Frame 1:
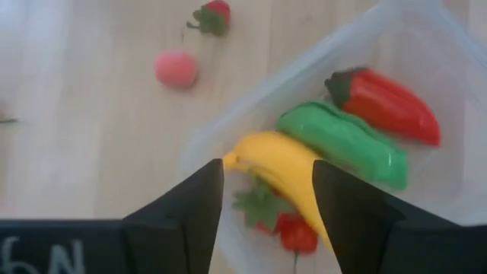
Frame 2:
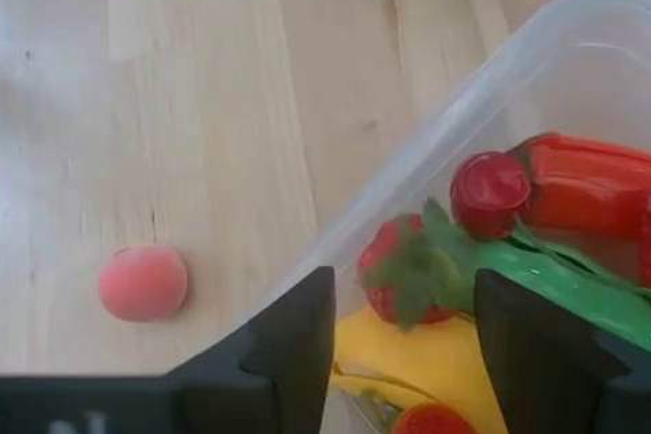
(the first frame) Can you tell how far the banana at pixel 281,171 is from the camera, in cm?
15.5 centimetres
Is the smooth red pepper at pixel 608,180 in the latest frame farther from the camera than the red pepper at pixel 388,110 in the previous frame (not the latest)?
No
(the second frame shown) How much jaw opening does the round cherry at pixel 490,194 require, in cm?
2.2 centimetres
